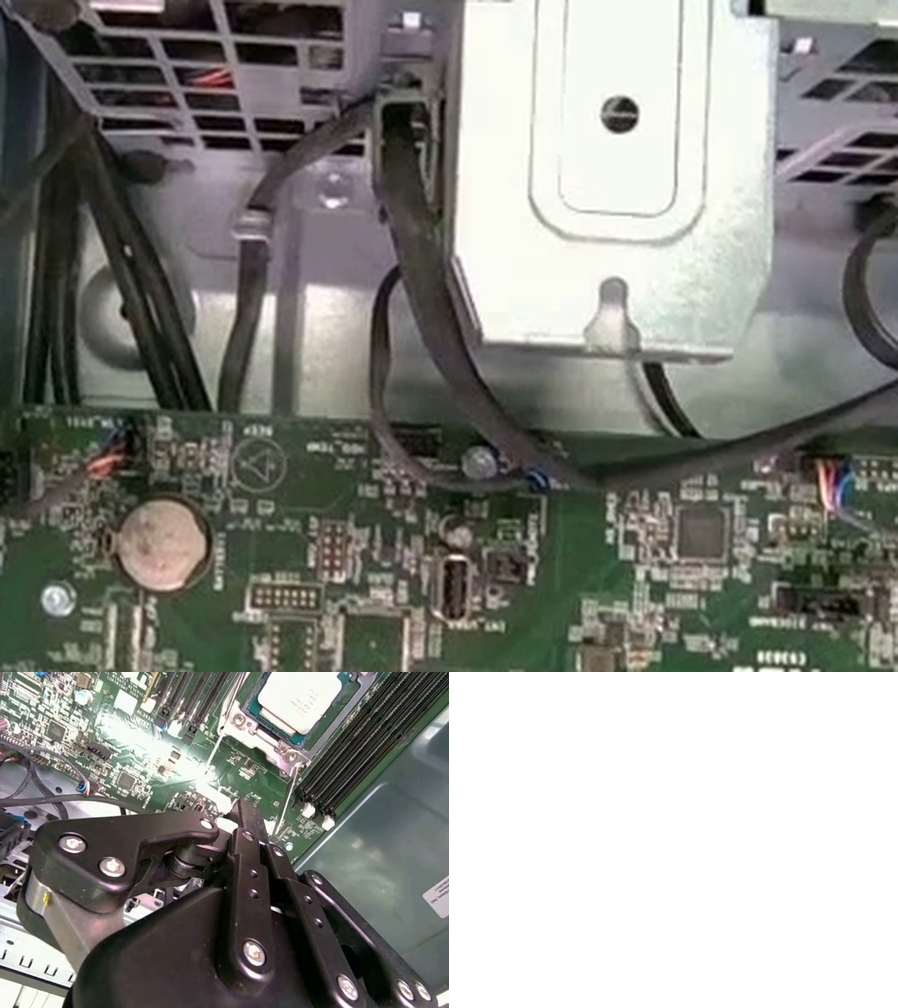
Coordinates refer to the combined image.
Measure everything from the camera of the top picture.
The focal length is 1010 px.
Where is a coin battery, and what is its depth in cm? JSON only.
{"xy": [163, 541], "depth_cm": 22.5}
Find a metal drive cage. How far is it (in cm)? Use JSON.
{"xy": [614, 115], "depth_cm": 15.6}
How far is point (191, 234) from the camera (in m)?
0.25
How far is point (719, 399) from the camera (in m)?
0.25
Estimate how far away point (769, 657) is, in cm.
23.1
